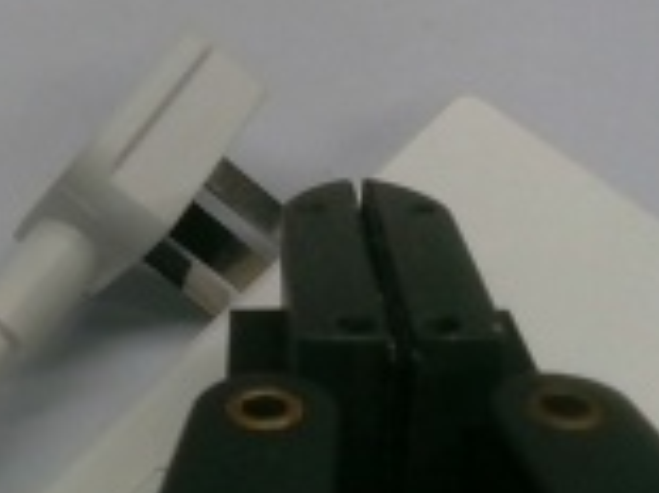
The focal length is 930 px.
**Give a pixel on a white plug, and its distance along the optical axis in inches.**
138,180, 4.8in

